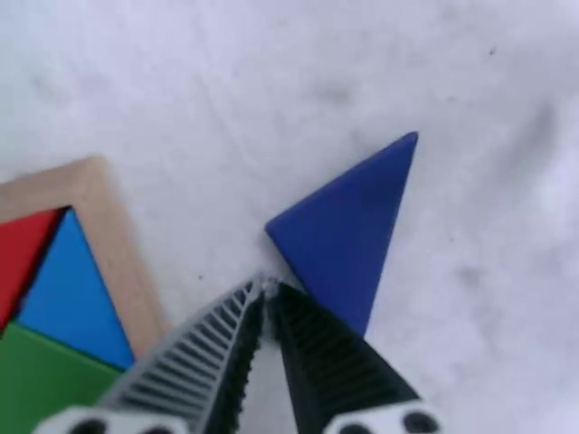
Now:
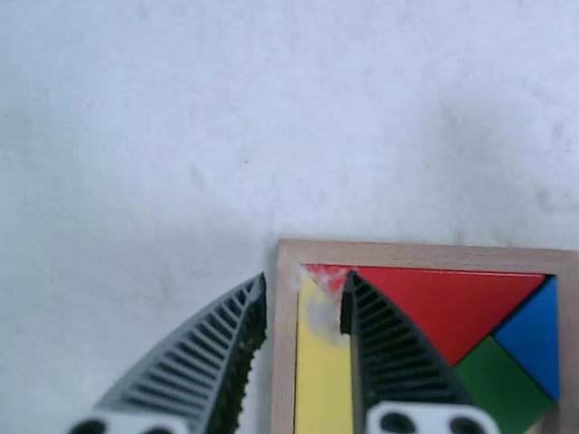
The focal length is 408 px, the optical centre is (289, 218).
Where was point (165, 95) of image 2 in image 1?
out of view
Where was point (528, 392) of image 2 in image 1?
[92, 375]
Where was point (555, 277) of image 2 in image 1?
[71, 208]
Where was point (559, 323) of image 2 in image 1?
[103, 269]
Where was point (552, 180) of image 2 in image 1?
[42, 48]
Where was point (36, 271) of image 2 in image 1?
out of view
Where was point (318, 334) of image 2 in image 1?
out of view
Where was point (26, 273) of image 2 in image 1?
out of view
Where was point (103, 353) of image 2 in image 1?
out of view
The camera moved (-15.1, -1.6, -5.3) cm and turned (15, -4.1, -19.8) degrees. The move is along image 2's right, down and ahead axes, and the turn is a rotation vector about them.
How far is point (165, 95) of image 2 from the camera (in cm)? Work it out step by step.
Match in image 1: out of view, so can't triangulate
Depth by eye ≈ 18.0 cm
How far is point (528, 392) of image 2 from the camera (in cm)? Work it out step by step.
Match in image 1: (92, 375)
Lens distortion: small
With the camera's turn undone = (92, 375) rotated by (-15, 4.1, 19.8) degrees = (42, 420)
Parallax in x = 42 - 528 = -486 px
Pixels from centre = 42 - 289 = -247 px
Depth = (focal length · move right - pixels from centre · move ahead) / parallax = (408 · (-15.1) - (-247) · (-5.3)) / (-486) = (-6160.8 - 1309.1) / (-486) = -7469.9 / (-486) = 15.4 cm
